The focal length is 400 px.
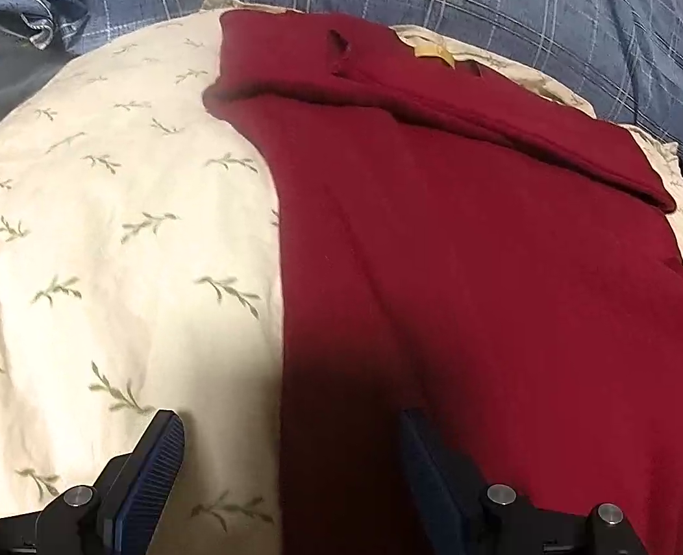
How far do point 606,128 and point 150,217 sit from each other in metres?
0.321

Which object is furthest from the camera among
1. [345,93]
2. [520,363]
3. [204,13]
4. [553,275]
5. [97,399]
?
[204,13]

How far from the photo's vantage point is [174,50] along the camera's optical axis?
8.23 inches

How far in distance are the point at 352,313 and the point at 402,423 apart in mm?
34

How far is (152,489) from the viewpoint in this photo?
2.72 inches

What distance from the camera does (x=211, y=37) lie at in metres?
0.226

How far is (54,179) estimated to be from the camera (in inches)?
4.86

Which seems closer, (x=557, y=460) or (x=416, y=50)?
(x=557, y=460)

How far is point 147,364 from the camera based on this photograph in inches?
3.61

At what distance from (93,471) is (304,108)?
0.159 meters

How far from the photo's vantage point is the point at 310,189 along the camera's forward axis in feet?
0.444

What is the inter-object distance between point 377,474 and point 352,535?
0.054 ft

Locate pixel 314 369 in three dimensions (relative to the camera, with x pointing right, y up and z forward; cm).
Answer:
(-0.7, -2.4, 10.1)

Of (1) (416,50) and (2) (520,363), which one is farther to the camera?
(1) (416,50)

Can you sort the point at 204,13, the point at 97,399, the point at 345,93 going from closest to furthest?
1. the point at 97,399
2. the point at 345,93
3. the point at 204,13

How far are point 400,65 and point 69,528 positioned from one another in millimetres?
240

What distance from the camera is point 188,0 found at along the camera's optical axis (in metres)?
0.266

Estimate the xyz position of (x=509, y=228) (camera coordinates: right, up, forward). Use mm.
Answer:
(67, 20, 148)

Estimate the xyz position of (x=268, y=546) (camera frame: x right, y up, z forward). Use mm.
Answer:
(-15, -62, 76)

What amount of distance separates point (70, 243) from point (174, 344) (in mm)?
53

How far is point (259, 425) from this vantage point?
0.298 ft

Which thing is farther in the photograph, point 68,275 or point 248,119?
point 248,119

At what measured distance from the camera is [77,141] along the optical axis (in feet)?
0.462
